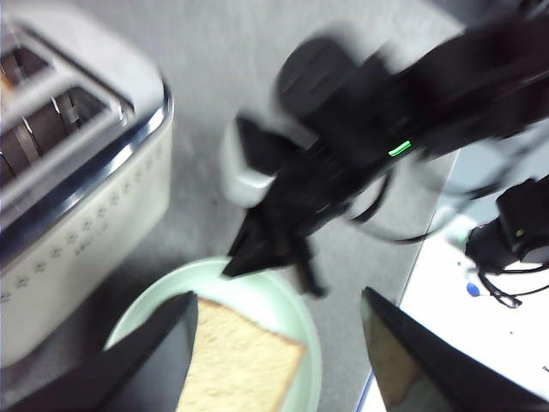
Input: If you want to line up with the plate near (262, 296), is it a left or a right move?
Output: left
Input: In the photo, does the bread appear to the left of the hand? (Y/N)
Output: Y
Input: How would the gripper need to translate, in its own coordinates, for its tips to touch the toaster? A rough figure will do. Spell it out.
Output: fifteen centimetres to the left, four centimetres up, twenty centimetres forward
Input: Estimate the vertical offset, in the gripper's own frame, from the end-effector axis to the bread. A rough figure will do. Spell it out.
Output: seventeen centimetres down
Input: what's the forward distance to the bread from the fingertips along the gripper's pointing direction
A rough figure will do. Spell it out.
Output: sixteen centimetres
